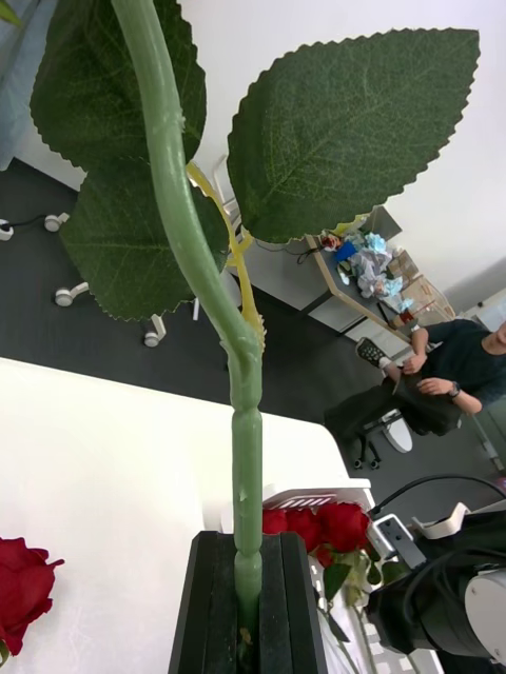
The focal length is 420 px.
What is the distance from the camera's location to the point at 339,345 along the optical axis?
11.787ft

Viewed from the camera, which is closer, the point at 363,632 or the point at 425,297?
the point at 363,632

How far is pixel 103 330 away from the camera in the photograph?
1.678 m

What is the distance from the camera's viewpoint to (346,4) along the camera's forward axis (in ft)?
5.183

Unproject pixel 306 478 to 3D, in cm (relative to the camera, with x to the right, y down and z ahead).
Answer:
(10.9, 27.6, 80.5)

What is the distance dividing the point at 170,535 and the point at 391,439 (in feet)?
9.920

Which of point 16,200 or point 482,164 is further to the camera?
point 482,164

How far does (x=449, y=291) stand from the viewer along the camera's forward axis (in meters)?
3.399

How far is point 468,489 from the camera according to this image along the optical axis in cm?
401.2

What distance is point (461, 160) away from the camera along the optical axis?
2340mm

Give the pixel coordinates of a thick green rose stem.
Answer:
[201, 264]

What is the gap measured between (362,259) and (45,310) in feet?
4.833

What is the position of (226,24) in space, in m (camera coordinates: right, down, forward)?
(-0.092, -1.183, 1.541)

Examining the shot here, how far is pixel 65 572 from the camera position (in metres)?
0.411

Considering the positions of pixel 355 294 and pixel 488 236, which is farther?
pixel 488 236

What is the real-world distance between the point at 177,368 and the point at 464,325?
1.412 m

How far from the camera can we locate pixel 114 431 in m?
0.548

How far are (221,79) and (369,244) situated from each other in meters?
1.088
